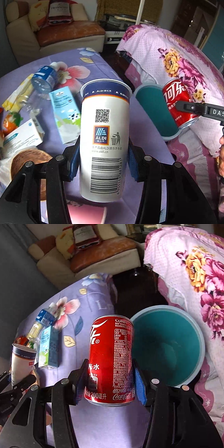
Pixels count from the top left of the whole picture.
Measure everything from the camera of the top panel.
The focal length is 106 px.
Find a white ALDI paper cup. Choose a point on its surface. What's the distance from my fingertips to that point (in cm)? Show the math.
Where the fingertips would meet: at (102, 139), depth ≈ 13.1 cm
White ALDI paper cup: at (104, 138), depth ≈ 8.4 cm
Forward = object depth − fingertip depth = 8.4 − 13.1 = -4.7 cm
Right of the fingertips ≈ 0.2 cm
Down from the fingertips ≈ -1.4 cm
Distance = √(forward² + right² + down²) = √((-4.7)² + 0.2² + (-1.4)²) = 4.9 cm
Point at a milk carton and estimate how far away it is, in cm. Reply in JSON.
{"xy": [66, 114], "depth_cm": 19.4}
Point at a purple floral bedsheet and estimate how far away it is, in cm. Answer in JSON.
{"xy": [99, 65], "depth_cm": 32.7}
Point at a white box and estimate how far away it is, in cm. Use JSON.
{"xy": [23, 138], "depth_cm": 16.9}
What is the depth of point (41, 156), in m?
0.161
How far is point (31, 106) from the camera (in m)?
0.226
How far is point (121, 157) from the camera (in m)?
0.085
